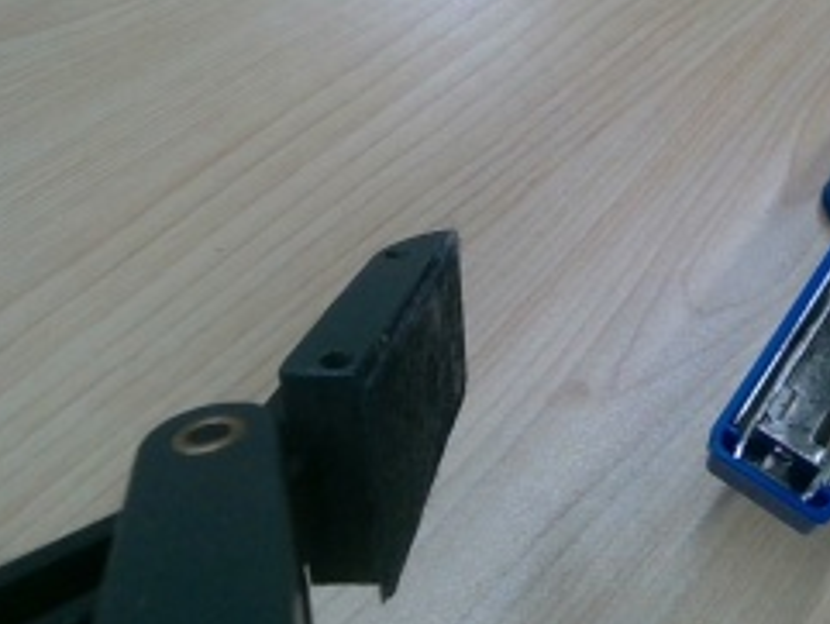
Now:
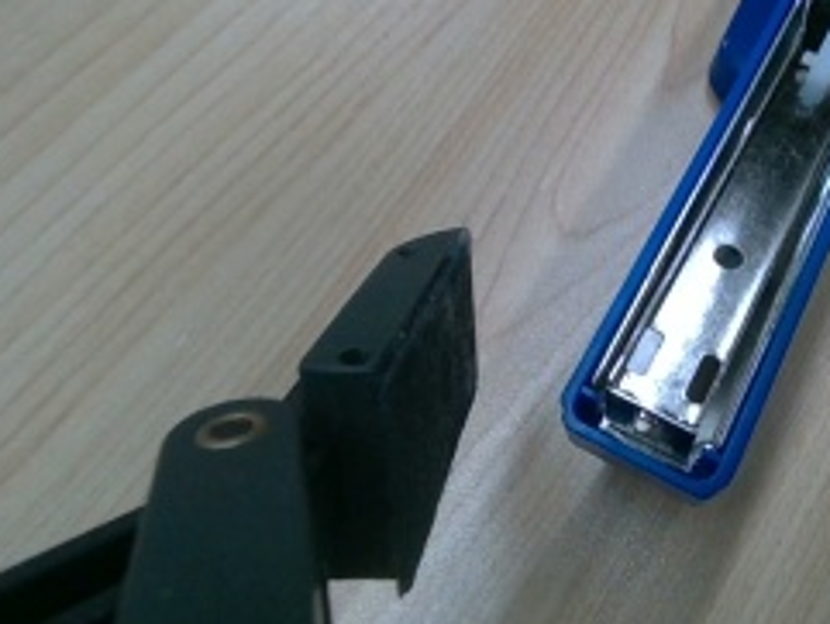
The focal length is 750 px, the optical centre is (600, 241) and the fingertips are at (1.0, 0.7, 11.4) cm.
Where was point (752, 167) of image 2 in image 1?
out of view
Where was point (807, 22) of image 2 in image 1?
out of view
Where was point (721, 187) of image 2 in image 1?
out of view
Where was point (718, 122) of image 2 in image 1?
out of view
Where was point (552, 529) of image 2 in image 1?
[667, 552]
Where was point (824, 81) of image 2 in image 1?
out of view
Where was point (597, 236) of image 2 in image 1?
[720, 315]
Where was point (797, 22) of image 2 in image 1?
out of view
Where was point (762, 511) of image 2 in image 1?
out of view
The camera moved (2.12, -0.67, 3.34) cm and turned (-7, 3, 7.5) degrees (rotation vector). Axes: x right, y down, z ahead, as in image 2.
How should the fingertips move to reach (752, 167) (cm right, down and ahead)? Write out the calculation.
Same point in image 1: out of view, so can't triangulate
Estimated depth ~ 12.2 cm
Right of the camera = (x - centre x) * depth / focal length = (752 - 600) * 12.2 / 750 = 2.5 cm
Down from the camera = (y - centre y) * depth / focal length = (167 - 241) * 12.2 / 750 = -1.2 cm
From the fingertips = (right, down, depth) - fingertips = (2.5, -1.2, 12.2) - (1.0, 0.7, 11.4) = (1.5, -1.9, 0.8) cm
Between the fingers? maybe
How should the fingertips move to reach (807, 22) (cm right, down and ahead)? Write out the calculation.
Same point in image 1: out of view, so can't triangulate
Estimated depth ~ 13.5 cm
Right of the camera = (x - centre x) * depth / focal length = (807 - 600) * 13.5 / 750 = 3.7 cm
Down from the camera = (y - centre y) * depth / focal length = (22 - 241) * 13.5 / 750 = -3.9 cm
From the fingertips = (right, down, depth) - fingertips = (3.7, -3.9, 13.5) - (1.0, 0.7, 11.4) = (2.7, -4.6, 2.1) cm
Between the fingers? no
